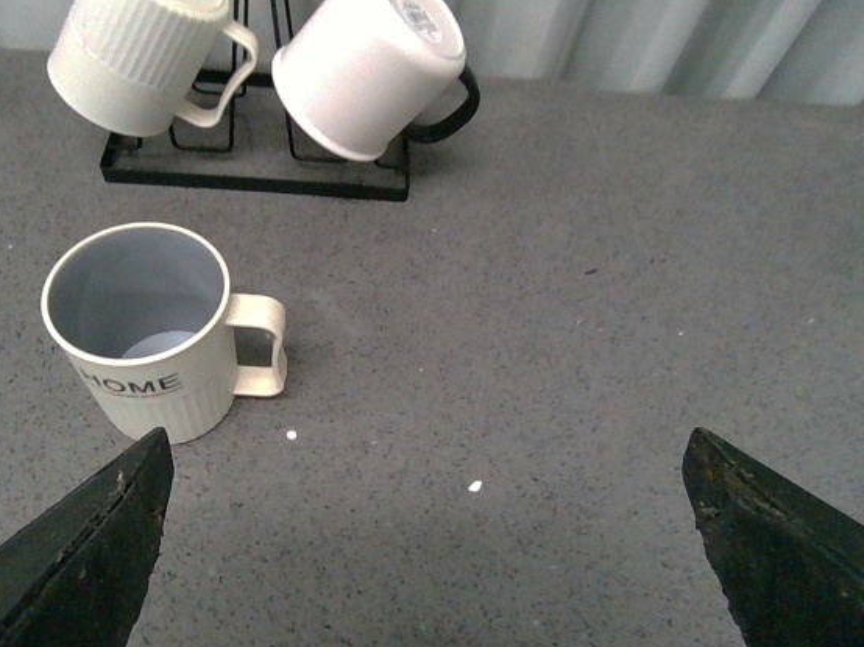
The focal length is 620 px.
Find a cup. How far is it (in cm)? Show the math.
Pixel: (141, 309)
Opposite edges: (104, 231), (228, 409)
Span in pixels = sqrt((228 - 104)^2 + (409 - 231)^2) = 217 px
Physical span: about 11.3 cm
Depth = focal length * physical span / span in pixels = 620 * 11.3 / 217 = 32.3 cm
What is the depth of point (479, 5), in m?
0.56
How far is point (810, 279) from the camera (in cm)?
46.1
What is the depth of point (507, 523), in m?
0.33
